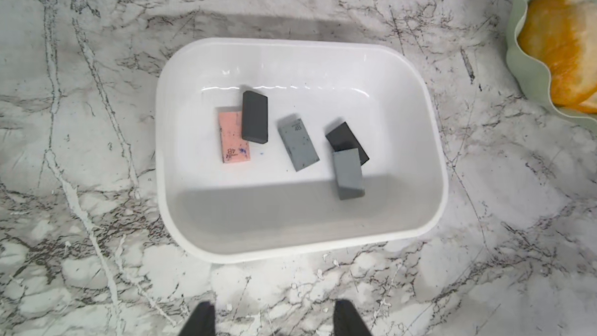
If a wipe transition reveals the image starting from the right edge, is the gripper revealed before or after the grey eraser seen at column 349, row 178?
after
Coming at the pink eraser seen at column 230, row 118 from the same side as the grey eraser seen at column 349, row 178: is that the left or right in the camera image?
right
